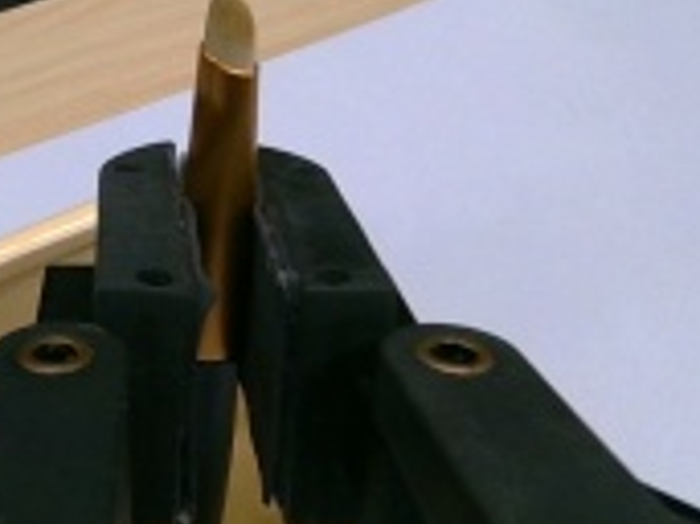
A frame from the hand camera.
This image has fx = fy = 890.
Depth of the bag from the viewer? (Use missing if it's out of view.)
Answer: missing
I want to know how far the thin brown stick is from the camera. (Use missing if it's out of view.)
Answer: 9.4 centimeters
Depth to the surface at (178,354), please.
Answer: 8.0 centimeters
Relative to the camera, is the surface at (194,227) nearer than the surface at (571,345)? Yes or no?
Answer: yes
